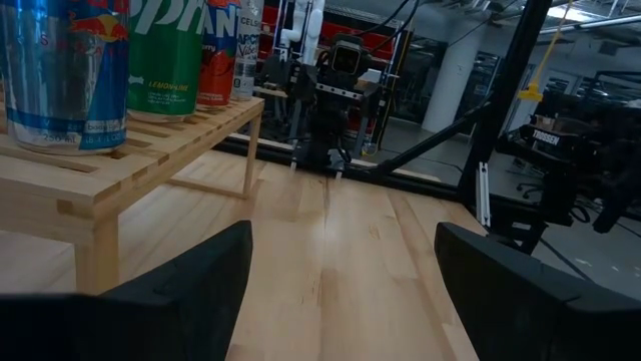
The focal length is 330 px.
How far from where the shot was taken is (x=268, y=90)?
10.639 feet

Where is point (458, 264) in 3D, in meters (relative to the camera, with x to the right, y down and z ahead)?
(0.040, 0.023, 0.094)

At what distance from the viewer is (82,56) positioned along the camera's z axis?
0.502 ft

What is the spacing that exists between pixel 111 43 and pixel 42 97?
4.1 cm

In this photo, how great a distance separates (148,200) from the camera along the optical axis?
1.566 ft

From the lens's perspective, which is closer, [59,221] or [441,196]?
[59,221]

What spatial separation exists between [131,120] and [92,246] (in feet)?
0.45

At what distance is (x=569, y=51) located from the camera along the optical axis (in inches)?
163.63

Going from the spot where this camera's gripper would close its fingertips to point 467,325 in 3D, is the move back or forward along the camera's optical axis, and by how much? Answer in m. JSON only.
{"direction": "back", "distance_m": 0.019}

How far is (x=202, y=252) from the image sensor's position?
7.9 centimetres

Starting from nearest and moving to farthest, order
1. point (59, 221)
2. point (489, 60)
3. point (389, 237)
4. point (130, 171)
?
1. point (59, 221)
2. point (130, 171)
3. point (389, 237)
4. point (489, 60)

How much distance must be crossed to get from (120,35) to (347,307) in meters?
0.32

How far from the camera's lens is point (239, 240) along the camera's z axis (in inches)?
3.52

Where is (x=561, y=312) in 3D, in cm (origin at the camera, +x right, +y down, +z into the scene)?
(4.5, 2.4, 6.0)

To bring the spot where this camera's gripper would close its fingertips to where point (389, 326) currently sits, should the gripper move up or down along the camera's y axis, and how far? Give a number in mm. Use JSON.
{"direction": "down", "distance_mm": 133}

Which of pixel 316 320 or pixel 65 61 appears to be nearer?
pixel 65 61

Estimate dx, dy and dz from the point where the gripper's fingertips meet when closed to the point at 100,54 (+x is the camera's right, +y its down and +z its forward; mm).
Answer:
(-120, -83, 49)

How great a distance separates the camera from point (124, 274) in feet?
1.08

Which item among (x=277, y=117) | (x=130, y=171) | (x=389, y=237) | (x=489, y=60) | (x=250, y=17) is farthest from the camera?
(x=489, y=60)

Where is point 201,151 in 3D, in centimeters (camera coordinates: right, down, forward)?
(-9.7, -2.6, 25.9)

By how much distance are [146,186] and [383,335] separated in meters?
0.27

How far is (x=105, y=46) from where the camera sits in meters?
0.16

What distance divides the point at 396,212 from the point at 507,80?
370 millimetres

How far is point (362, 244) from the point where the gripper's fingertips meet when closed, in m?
0.40

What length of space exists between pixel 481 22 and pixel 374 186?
16.333 ft

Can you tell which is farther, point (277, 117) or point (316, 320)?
point (277, 117)

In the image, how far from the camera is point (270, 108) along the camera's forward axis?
3.67m
